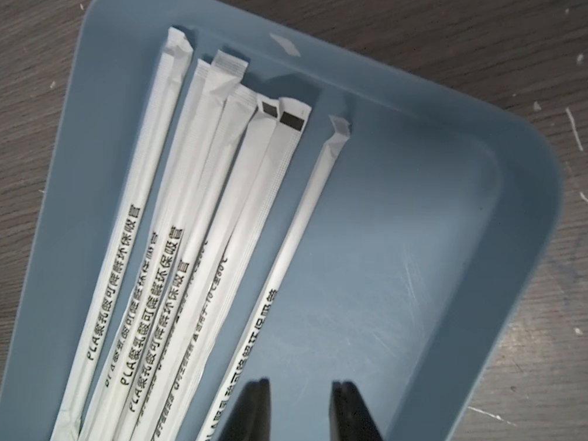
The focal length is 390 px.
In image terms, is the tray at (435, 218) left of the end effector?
No
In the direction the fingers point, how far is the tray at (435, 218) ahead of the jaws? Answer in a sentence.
Ignoring sideways offset, the tray at (435, 218) is ahead of the fingertips along the gripper's pointing direction by 78 millimetres.
